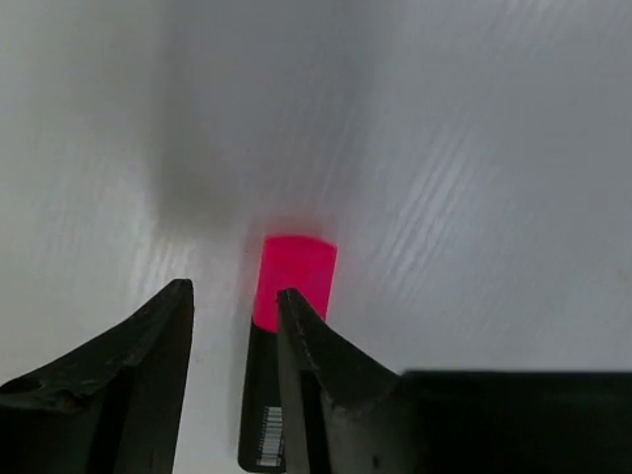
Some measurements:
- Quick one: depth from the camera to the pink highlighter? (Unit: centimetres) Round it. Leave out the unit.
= 18
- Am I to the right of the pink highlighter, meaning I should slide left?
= No.
